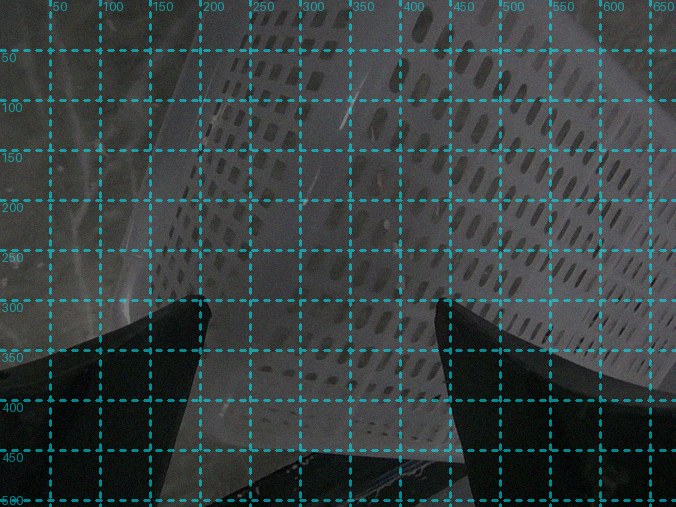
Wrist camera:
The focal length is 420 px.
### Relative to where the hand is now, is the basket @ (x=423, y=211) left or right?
right

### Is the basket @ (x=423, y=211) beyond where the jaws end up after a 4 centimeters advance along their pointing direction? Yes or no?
no

